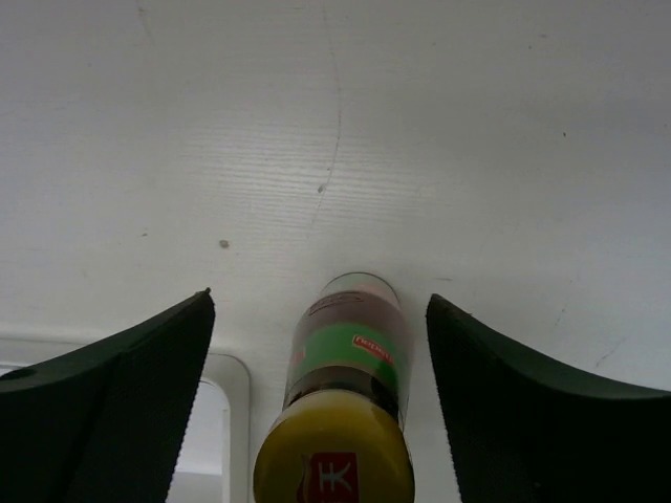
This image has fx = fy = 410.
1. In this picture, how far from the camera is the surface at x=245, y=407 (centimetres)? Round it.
It's roughly 27cm from the lens.
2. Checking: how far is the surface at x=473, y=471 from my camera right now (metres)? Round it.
0.10m.
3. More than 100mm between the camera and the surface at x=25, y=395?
no
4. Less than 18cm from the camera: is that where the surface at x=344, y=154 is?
no
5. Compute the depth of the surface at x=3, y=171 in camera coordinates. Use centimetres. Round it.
The surface at x=3, y=171 sits about 28cm away.
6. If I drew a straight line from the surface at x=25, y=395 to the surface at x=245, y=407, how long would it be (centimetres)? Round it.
22cm
